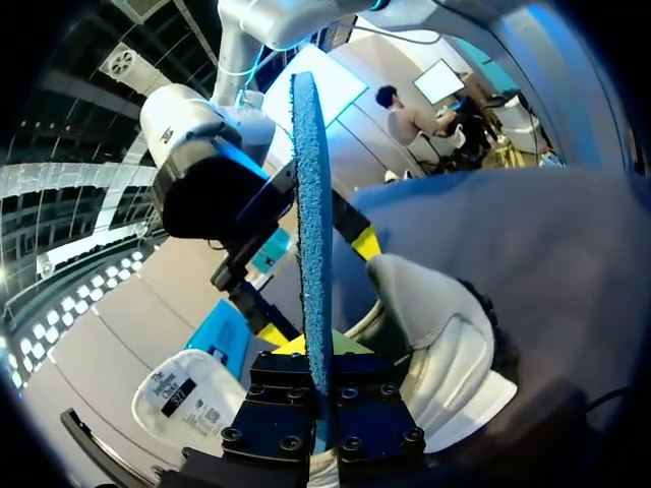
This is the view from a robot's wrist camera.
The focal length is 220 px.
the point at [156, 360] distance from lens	1429 millimeters
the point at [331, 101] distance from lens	1441 millimeters
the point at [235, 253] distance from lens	172 millimeters
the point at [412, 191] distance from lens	443 millimeters
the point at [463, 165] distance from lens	1652 millimeters
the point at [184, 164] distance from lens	96 millimeters
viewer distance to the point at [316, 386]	68 millimeters
